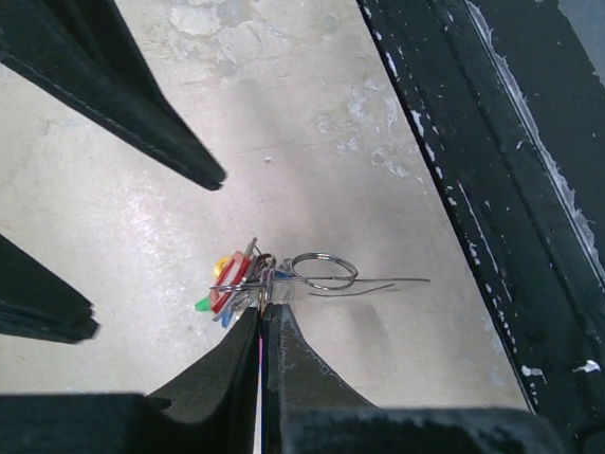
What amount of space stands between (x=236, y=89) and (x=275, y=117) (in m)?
0.038

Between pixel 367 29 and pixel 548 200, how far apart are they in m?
0.168

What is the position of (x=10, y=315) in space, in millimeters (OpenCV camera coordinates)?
(-76, 23, 115)

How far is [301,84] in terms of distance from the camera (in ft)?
1.065

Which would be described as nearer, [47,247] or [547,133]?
[547,133]

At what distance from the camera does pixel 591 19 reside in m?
0.290

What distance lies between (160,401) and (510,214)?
0.260 m

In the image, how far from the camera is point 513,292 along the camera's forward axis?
10.74 inches

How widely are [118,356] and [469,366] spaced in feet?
0.757

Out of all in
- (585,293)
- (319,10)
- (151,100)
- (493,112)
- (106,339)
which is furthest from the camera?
(319,10)

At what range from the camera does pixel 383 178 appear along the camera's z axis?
30.2cm

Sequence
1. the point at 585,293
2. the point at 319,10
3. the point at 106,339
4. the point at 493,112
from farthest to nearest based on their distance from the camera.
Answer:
the point at 319,10, the point at 106,339, the point at 493,112, the point at 585,293

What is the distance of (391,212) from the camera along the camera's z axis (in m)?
0.297

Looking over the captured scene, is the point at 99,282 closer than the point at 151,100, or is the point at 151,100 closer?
the point at 151,100

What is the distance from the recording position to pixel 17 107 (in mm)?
362

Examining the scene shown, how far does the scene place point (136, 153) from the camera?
33.6cm

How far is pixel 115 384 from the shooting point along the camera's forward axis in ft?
1.003

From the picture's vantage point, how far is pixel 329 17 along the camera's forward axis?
1.086 ft

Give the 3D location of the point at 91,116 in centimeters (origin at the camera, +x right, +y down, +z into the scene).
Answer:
(-4.8, -2.5, 10.3)

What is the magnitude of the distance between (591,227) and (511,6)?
151mm

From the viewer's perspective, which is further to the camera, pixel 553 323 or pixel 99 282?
pixel 99 282

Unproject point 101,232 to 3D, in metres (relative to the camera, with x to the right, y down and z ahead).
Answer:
(-0.148, 0.004, 0.329)

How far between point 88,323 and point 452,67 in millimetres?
271
